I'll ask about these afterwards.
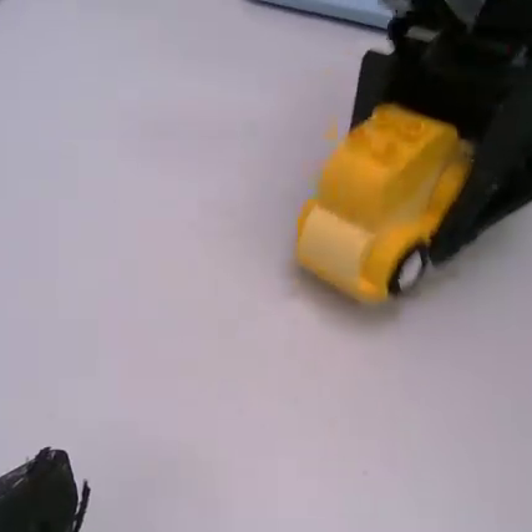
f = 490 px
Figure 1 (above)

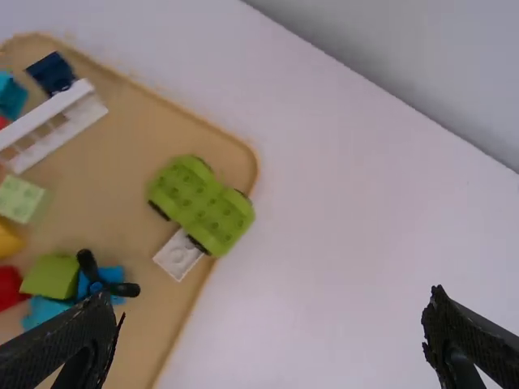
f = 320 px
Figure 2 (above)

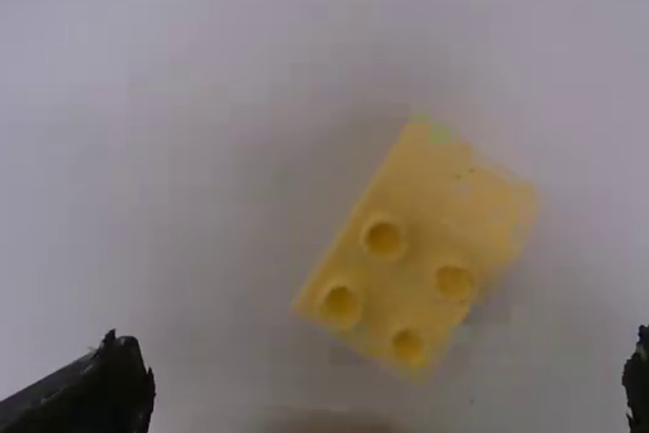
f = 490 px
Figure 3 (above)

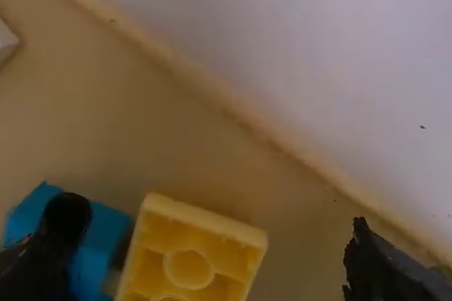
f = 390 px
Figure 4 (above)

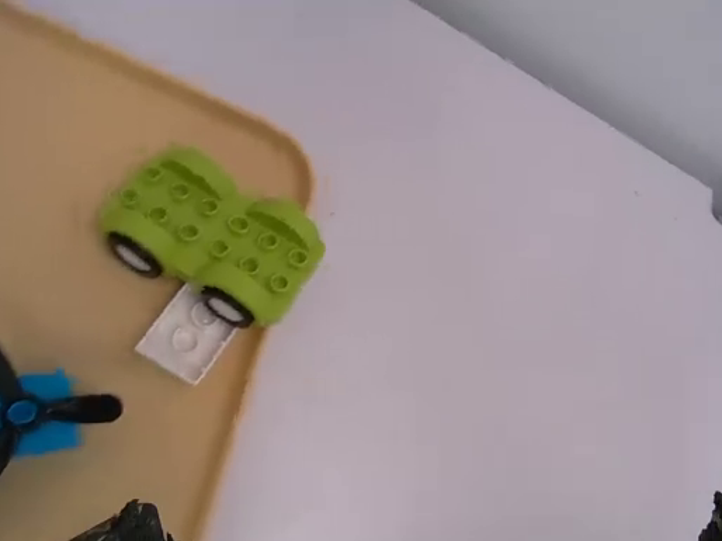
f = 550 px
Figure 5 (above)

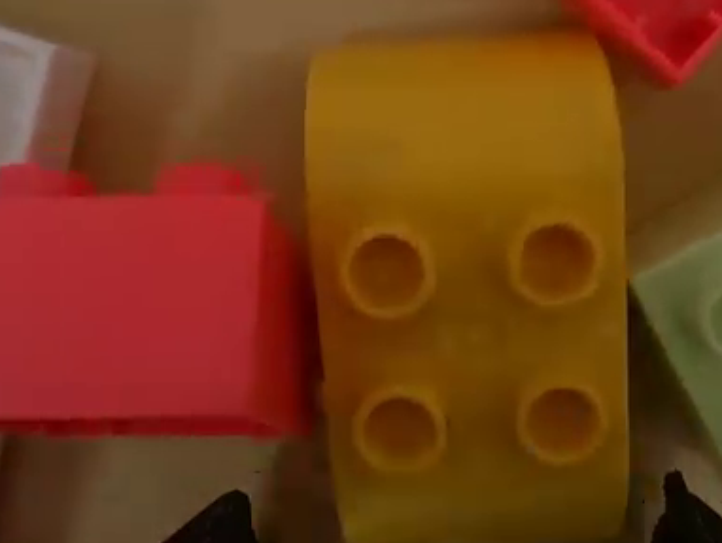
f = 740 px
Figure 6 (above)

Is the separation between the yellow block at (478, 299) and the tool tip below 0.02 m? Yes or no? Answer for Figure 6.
No

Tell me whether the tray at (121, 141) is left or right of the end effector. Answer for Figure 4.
The side of the gripper that the tray at (121, 141) is on is the left.

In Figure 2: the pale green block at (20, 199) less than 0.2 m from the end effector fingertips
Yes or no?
No

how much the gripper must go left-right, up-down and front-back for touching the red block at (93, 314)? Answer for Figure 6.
In the end effector's own frame, reaching the red block at (93, 314) takes a move of 0.03 m left, 0.04 m up and 0.01 m back.

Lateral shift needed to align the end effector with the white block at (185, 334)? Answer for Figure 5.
The TCP must translate sideways to align with the white block at (185, 334), by 0.12 m left.

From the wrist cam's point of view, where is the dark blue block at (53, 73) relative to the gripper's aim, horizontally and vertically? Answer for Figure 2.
Depth aside, aligning with the dark blue block at (53, 73) needs a move of 0.19 m left and 0.05 m up.

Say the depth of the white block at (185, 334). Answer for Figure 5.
Measured from the camera, the white block at (185, 334) is 0.26 m away.

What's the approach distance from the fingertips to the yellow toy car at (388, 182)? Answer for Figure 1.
Counting only the direction the gripper points, the yellow toy car at (388, 182) is ahead of the jaw tips by 0.12 m.

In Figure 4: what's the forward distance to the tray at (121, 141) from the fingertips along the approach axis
Projected onto the approach axis, the distance from the fingertips to the tray at (121, 141) comes to 0.03 m.

